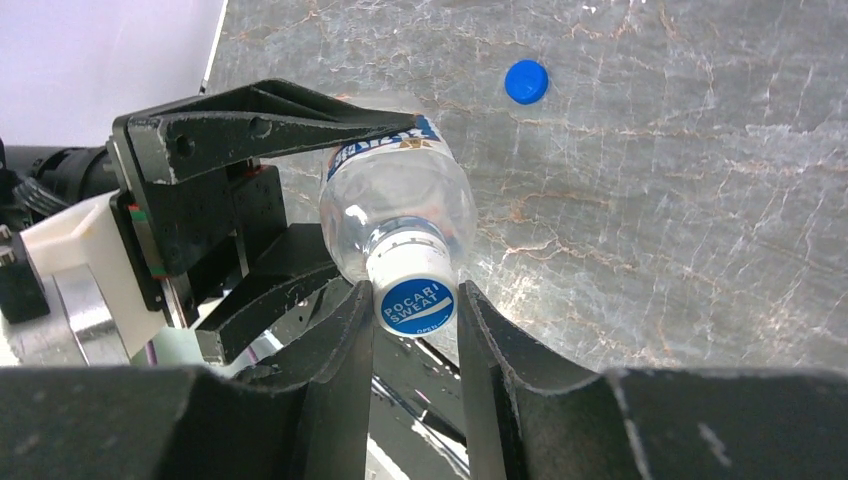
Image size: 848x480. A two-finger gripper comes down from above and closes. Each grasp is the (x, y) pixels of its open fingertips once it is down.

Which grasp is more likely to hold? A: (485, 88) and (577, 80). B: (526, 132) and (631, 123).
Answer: A

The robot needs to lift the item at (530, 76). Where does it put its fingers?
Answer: [[506, 113], [551, 53]]

